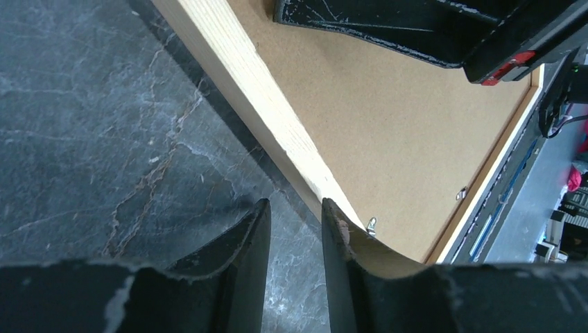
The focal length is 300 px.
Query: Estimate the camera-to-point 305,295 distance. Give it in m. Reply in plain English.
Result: The z-distance from the camera to point 305,295 is 0.199 m.
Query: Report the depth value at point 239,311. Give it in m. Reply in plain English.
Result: The camera is separated from point 239,311 by 0.068 m.
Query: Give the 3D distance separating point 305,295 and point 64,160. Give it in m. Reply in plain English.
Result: A string stretched from point 305,295 to point 64,160 would measure 0.156 m.
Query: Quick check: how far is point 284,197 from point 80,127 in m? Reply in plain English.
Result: The 3D distance between point 284,197 and point 80,127 comes to 0.097 m.
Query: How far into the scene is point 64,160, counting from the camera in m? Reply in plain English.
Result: Point 64,160 lies at roughly 0.097 m from the camera.
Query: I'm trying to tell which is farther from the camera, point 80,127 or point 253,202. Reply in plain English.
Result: Between point 80,127 and point 253,202, the more distant from the lens is point 253,202.
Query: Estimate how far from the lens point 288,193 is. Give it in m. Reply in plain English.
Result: Relative to the camera, point 288,193 sits at a depth of 0.165 m.
